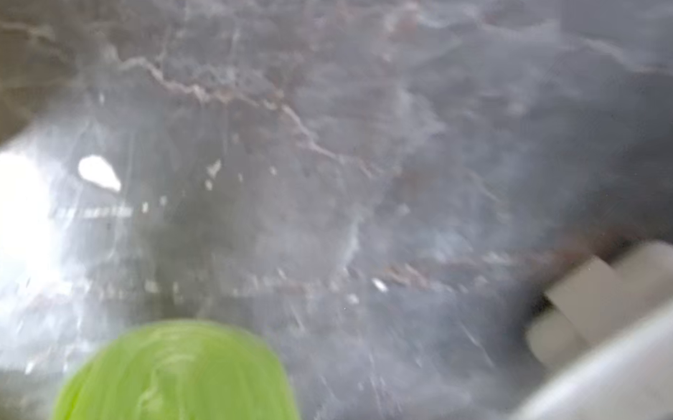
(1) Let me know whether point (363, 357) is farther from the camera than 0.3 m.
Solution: no
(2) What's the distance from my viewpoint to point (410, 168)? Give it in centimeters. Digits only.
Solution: 11.2
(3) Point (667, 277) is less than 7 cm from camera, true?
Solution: no
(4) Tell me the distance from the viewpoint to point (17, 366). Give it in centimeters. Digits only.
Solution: 10.4
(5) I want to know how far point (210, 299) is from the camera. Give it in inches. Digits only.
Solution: 4.5
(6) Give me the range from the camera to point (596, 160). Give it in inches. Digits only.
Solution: 5.1
